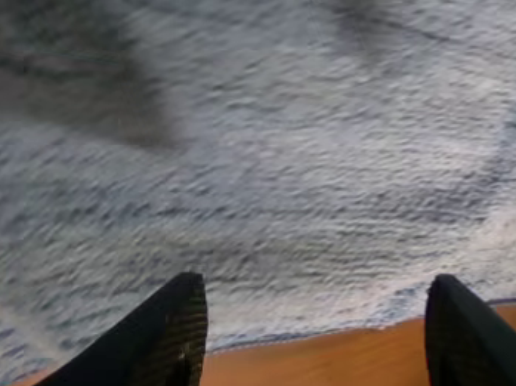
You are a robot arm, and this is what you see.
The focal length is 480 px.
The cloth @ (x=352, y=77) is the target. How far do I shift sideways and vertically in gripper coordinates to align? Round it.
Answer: right: 1 centimeter and up: 3 centimeters
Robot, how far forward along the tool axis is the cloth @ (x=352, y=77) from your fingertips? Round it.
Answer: 4 centimeters
